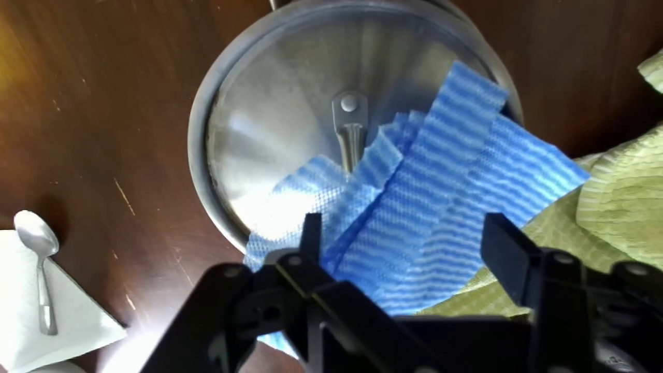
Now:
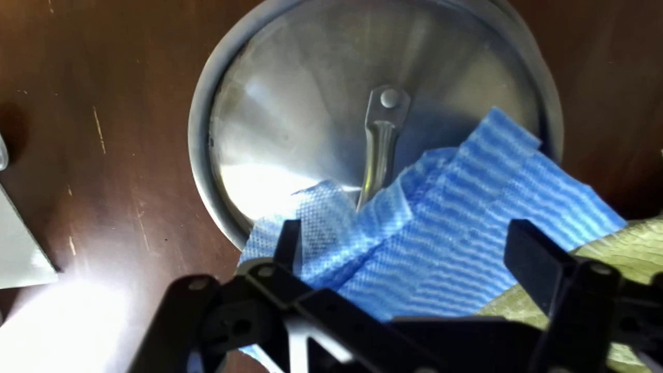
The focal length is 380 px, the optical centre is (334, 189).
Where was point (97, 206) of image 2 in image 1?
[141, 263]
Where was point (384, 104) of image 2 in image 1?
[346, 109]
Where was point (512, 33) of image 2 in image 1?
[439, 15]
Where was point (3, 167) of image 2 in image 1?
[56, 250]
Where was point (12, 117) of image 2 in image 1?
[52, 206]
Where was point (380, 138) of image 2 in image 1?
[350, 139]
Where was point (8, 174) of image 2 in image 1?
[61, 255]
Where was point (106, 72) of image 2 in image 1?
[116, 146]
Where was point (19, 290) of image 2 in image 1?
[98, 351]
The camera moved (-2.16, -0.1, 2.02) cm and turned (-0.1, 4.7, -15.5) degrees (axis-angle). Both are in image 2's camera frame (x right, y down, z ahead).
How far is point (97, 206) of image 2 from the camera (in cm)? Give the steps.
In image 1: (141, 263)
Lens distortion: small
With the camera's turn undone = (141, 263) rotated by (0.1, -4.7, 15.5) degrees = (87, 205)
Disparity in x = 87 - 97 = -10 px
Pixels from centre = 87 - 334 = -247 px
Depth = (focal length * move right - pixels from centre * move ahead) / disparity = (380 * (-2.16) - (-247) * 2.02) / (-10) = (-820.8 - (-498.94)) / (-10) = -321.86 / (-10) = 32.2 cm
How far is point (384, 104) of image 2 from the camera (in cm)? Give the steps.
In image 1: (346, 109)
Lens distortion: small
With the camera's turn undone = (346, 109) rotated by (0.1, -4.7, 15.5) degrees = (336, 110)
Disparity in x = 336 - 384 = -48 px
Pixels from centre = 336 - 334 = 2 px
Depth = (focal length * move right - pixels from centre * move ahead) / disparity = (380 * (-2.16) - 2 * 2.02) / (-48) = (-820.8 - 4.04) / (-48) = -824.84 / (-48) = 17.2 cm
